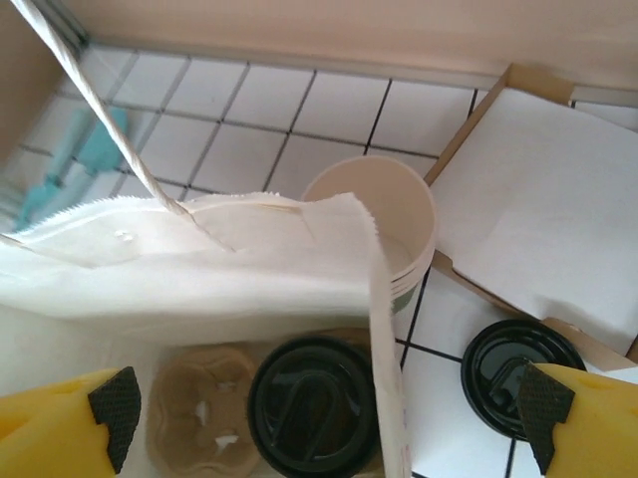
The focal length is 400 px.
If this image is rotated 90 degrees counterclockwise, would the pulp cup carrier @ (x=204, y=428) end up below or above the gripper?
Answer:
below
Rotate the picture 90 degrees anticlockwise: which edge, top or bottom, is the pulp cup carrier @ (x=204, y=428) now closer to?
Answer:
bottom
